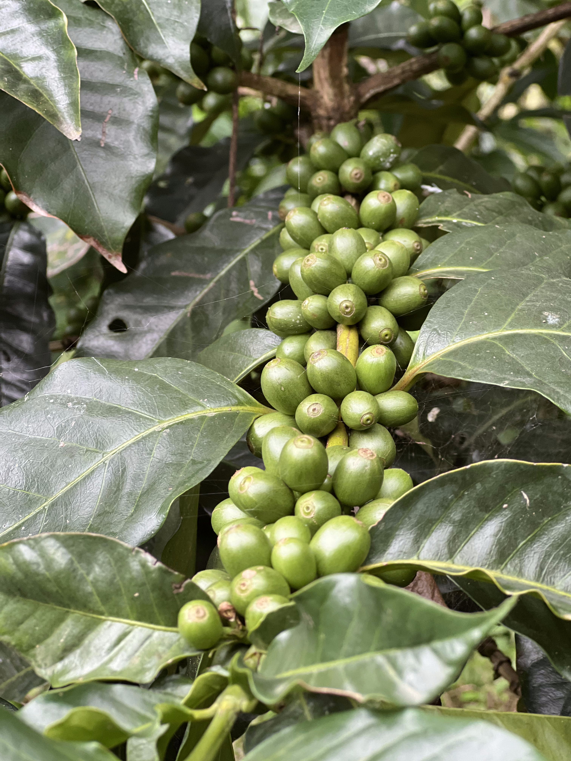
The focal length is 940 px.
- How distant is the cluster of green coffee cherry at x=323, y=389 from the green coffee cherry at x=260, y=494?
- 40 mm
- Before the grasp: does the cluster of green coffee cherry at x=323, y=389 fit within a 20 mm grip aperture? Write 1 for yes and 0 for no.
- 0
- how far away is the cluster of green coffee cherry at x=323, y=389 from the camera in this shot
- 243 mm
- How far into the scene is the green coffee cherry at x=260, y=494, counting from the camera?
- 215 mm
